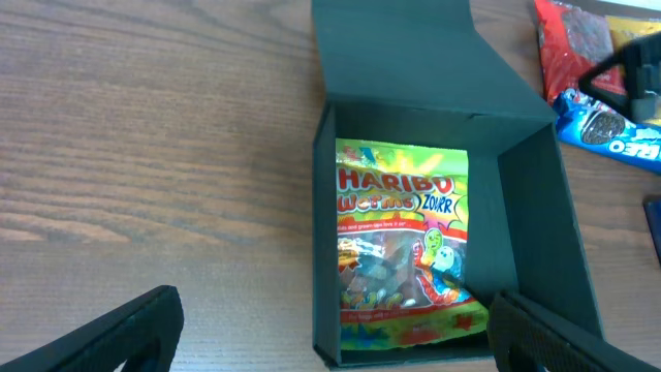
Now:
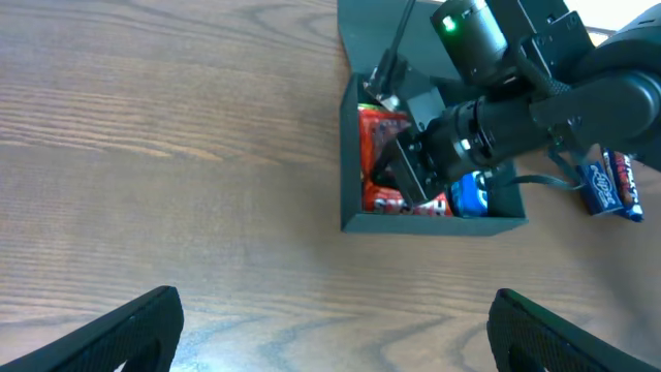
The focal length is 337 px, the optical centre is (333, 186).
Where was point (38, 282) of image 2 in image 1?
out of view
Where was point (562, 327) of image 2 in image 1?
on the gripper
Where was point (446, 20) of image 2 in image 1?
moved
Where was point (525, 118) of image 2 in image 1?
moved
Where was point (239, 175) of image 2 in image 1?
[155, 263]
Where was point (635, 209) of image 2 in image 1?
out of view
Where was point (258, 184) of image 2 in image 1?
[186, 277]
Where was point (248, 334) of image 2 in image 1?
out of view
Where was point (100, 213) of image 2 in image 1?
out of view
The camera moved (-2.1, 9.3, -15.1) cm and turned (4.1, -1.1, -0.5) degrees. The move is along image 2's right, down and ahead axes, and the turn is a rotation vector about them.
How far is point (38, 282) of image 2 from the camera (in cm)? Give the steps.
Same point in image 1: out of view, so can't triangulate
Estimated depth ~ 33.7 cm
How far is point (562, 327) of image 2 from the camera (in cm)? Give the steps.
Same point in image 1: it moves with the camera, so can't triangulate
Estimated depth ~ 7.0 cm
